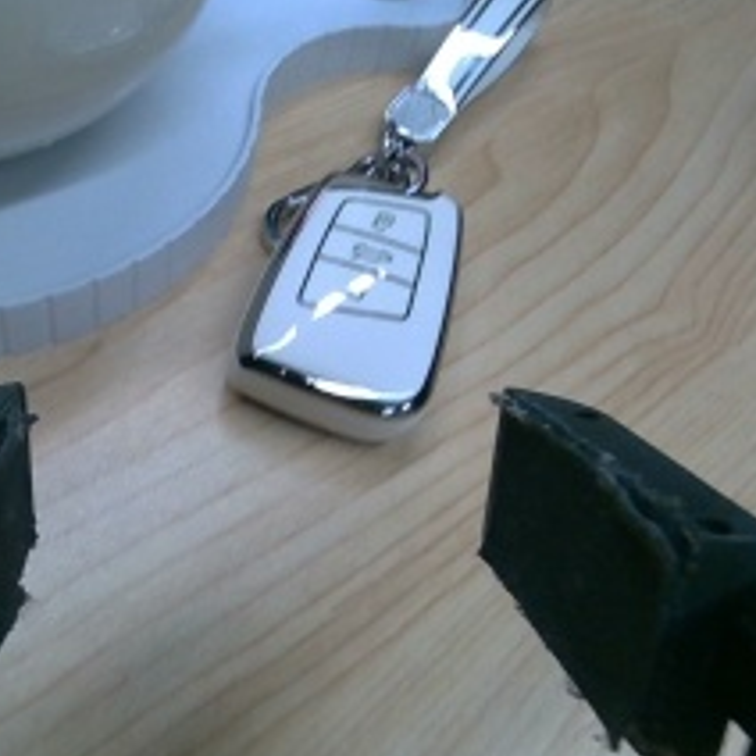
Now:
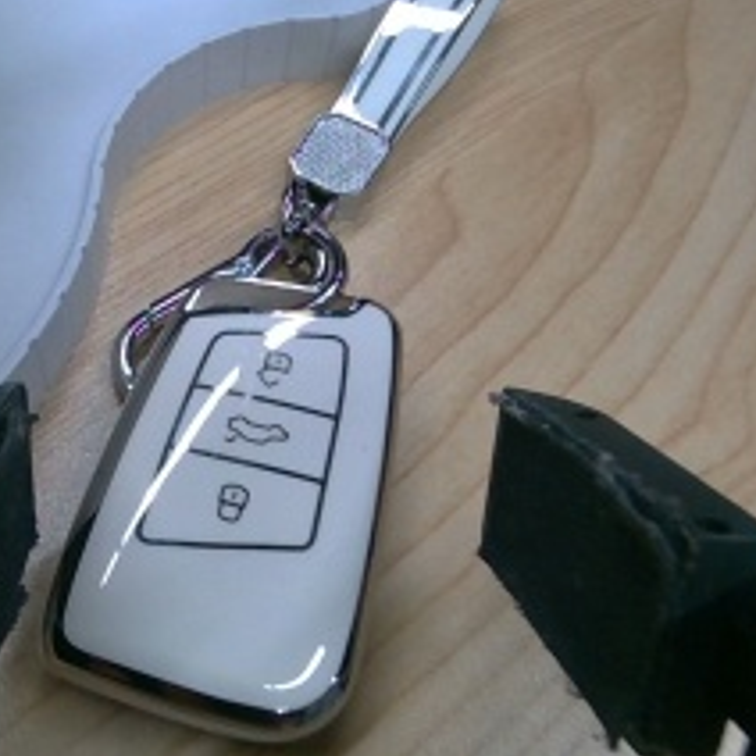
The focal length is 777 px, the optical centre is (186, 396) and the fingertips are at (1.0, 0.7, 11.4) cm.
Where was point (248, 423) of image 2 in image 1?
[366, 249]
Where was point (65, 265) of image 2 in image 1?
[237, 161]
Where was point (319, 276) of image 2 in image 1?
[407, 181]
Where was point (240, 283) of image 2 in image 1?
[356, 178]
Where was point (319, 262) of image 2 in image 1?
[406, 173]
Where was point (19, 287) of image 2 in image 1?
[201, 172]
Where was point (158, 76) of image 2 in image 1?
[296, 50]
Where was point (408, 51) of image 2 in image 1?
[469, 53]
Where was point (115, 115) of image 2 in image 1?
[268, 71]
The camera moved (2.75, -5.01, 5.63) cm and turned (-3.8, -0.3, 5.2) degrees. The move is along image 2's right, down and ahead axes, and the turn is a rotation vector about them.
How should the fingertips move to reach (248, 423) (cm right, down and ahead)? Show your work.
Same point in image 1: (366, 249)
Lens distortion: small
Corrected for the turn = (366, 249) rotated by (3.8, 0.3, -5.2) degrees = (356, 178)
Shift in y = 178 − 423 = -245 px
Pixels from centre = 178 − 396 = -218 px
Depth = (focal length × move down − pixels from centre × move ahead) ÷ shift = (777 × (-5.01) − (-218) × 5.63) ÷ (-245) = (-3892.77 − (-1227.34)) ÷ (-245) = -2665.43 ÷ (-245) = 10.9 cm
Right of the camera = (x − centre x) × depth ÷ focal length = (248 − 186) × 10.9 ÷ 777 = 0.9 cm
Down from the camera = (y − centre y) × depth ÷ focal length = (423 − 396) × 10.9 ÷ 777 = 0.4 cm
From the fingertips = (right, down, depth) − fingertips = (0.9, 0.4, 10.9) − (1.0, 0.7, 11.4) = (-0.1, -0.3, -0.5) cm
If I closed now, would that point be between the fingertips? yes
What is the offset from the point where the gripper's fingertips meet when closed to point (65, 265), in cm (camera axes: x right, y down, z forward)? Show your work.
Same point in image 1: (237, 161)
Lens distortion: small
Corrected for the turn = (237, 161) rotated by (3.8, 0.3, -5.2) degrees = (218, 100)
Shift in y = 100 − 265 = -165 px
Pixels from centre = 100 − 396 = -296 px
Depth = (focal length × move down − pixels from centre × move ahead) ÷ shift = (777 × (-5.01) − (-296) × 5.63) ÷ (-165) = (-3892.77 − (-1666.48)) ÷ (-165) = -2226.29 ÷ (-165) = 13.5 cm
Right of the camera = (x − centre x) × depth ÷ focal length = (65 − 186) × 13.5 ÷ 777 = -2.1 cm
Down from the camera = (y − centre y) × depth ÷ focal length = (265 − 396) × 13.5 ÷ 777 = -2.3 cm
From the fingertips = (right, down, depth) − fingertips = (-2.1, -2.3, 13.5) − (1.0, 0.7, 11.4) = (-3.1, -3.0, 2.1) cm
If I closed now, would that point be between the fingertips? no
